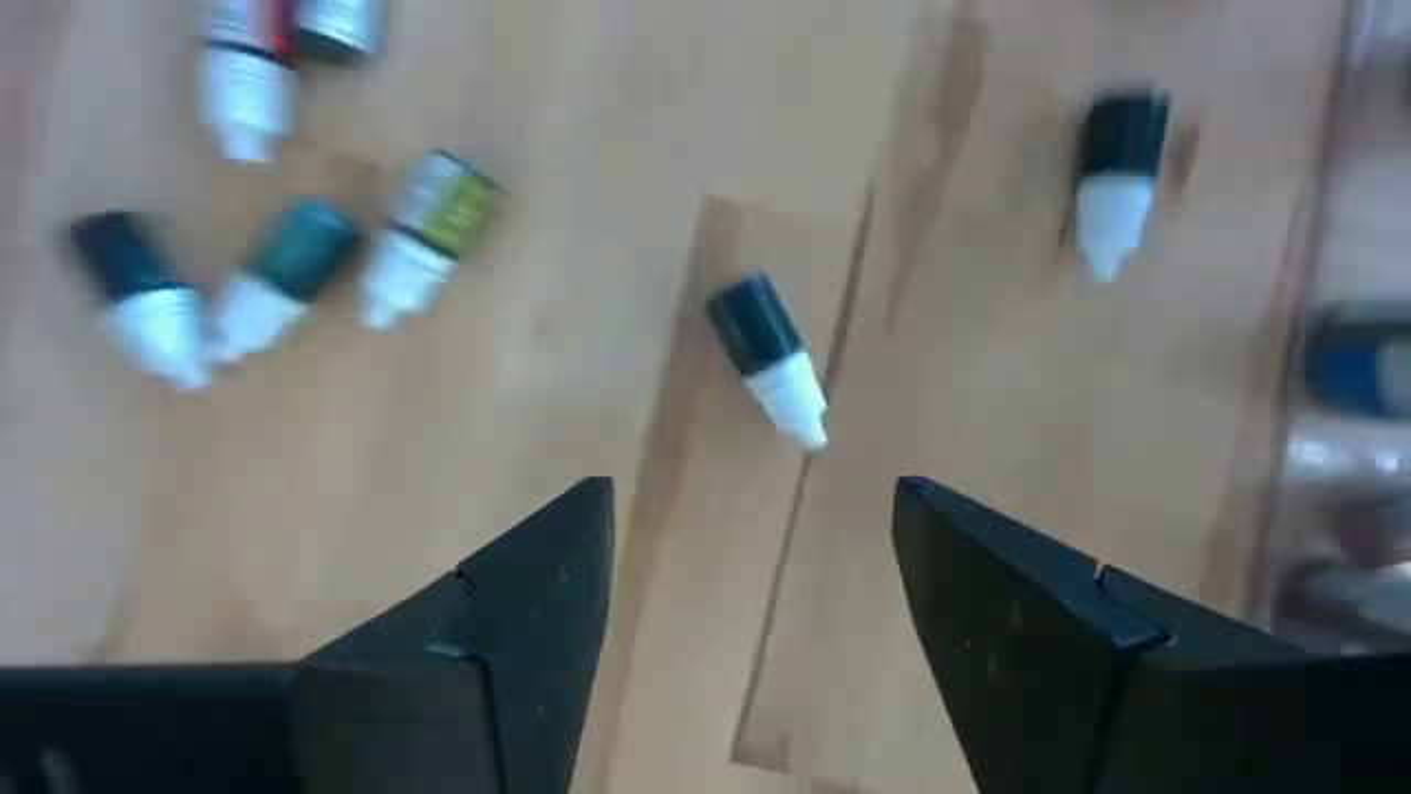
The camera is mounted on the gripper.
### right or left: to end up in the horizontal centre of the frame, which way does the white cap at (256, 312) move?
right

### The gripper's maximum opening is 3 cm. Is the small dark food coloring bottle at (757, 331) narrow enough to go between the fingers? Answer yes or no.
yes

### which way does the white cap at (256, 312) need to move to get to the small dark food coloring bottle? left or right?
right

